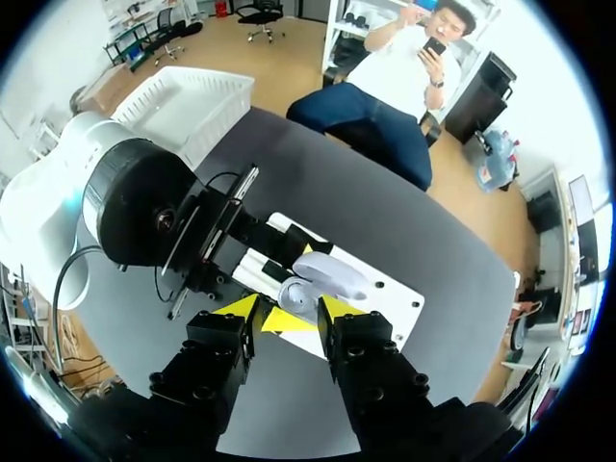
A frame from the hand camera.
Tell me which of the point at (279,65) and the open-lidded earbud case at (326,277) is more distant from the lens. Reply in plain English. The point at (279,65), by depth.
Is the point at (294,300) in front of the point at (190,343), as seen from the camera? True or false? false
Farther one, the point at (354,91) or the point at (214,321)? Reply in plain English. It would be the point at (354,91).
the depth at the point at (270,110)? Reply in plain English. It's 55.3 inches away.
Let me know the depth of the point at (331,91). Reply in plain English. Around 28.4 inches.
